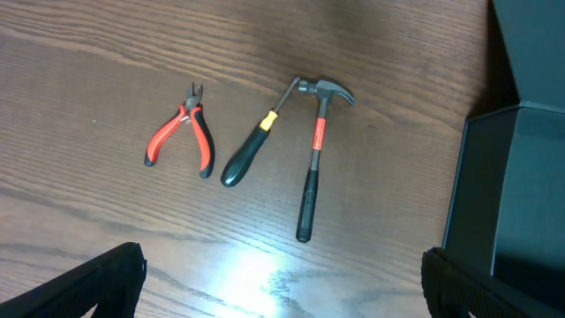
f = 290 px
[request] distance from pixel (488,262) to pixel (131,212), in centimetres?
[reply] Straight line: 37.7 centimetres.
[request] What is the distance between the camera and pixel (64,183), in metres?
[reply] 0.345 metres from the camera.
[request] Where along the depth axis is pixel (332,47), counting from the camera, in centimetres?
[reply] Roughly 34.0 centimetres from the viewpoint.
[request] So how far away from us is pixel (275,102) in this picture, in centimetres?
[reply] About 34.0 centimetres from the camera.
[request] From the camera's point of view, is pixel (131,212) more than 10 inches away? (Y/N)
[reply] Y
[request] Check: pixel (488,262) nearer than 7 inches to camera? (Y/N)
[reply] N
